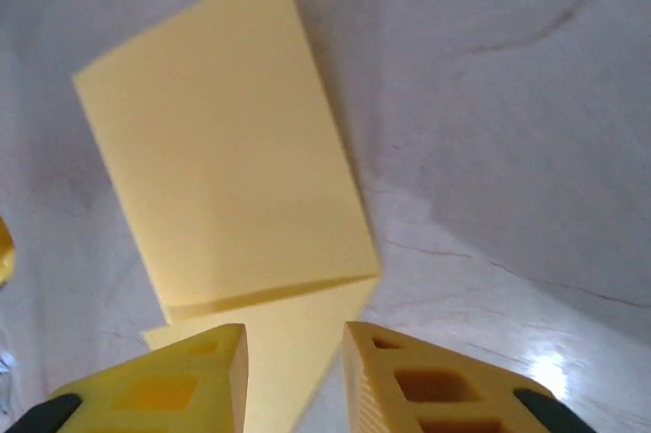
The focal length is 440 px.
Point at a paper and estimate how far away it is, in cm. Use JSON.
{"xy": [208, 112], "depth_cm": 15.6}
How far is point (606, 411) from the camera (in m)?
0.098
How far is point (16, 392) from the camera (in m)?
0.391
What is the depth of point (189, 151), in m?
0.164
